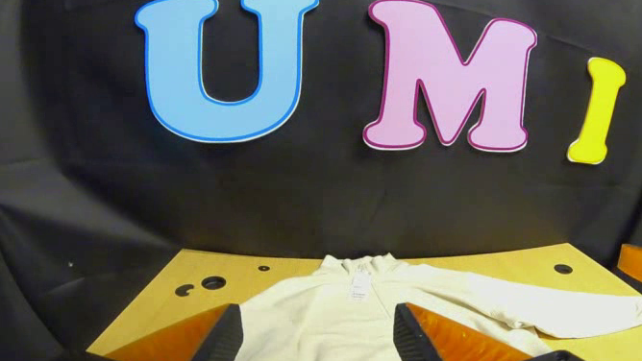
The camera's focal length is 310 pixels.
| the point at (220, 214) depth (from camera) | 66.1cm. |
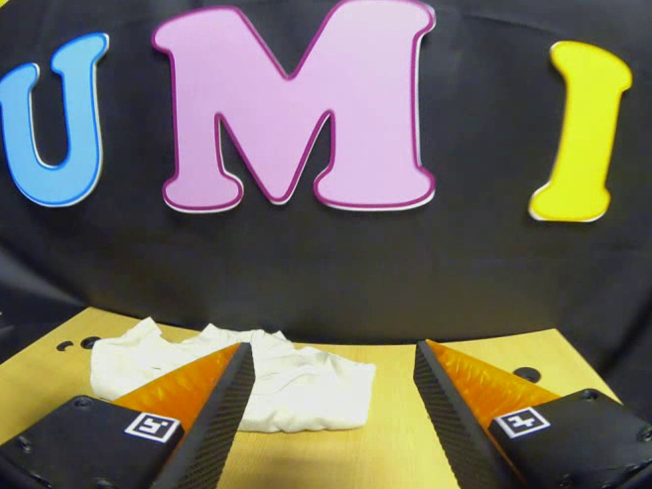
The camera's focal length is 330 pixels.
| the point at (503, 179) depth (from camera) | 37.5cm. |
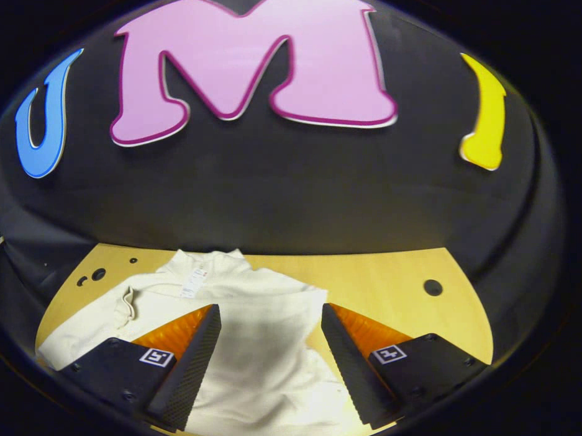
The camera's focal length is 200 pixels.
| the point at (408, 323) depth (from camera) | 27.3cm. |
